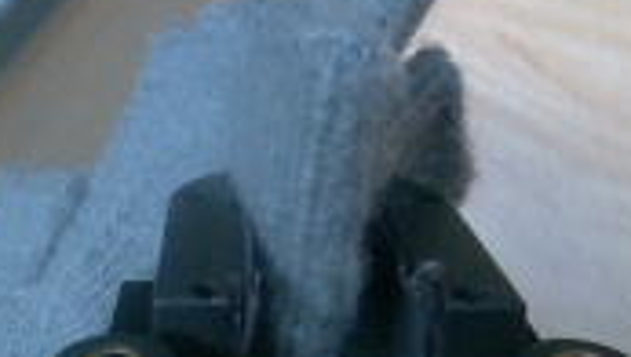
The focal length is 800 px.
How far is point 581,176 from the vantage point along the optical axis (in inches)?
9.14

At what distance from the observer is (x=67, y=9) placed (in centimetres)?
22.6

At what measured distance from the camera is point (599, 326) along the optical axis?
21.0 cm

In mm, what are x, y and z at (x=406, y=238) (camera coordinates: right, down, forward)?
(10, 7, 87)

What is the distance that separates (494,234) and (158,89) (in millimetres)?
121

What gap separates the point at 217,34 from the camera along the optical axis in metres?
0.143

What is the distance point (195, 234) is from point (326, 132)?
0.019m

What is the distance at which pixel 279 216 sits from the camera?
0.302 ft

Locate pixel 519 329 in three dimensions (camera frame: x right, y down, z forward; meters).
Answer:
(0.019, 0.014, 0.075)

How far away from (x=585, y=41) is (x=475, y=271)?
192 millimetres

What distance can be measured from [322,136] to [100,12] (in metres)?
0.170

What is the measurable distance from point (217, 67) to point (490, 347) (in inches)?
3.14

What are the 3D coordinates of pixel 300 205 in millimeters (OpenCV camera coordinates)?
(-2, 3, 90)

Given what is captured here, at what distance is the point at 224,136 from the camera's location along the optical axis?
128 millimetres

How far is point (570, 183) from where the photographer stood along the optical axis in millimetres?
232

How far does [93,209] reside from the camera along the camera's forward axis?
13.8cm

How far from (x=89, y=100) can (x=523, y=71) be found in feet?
0.449

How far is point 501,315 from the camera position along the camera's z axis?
7.5 centimetres
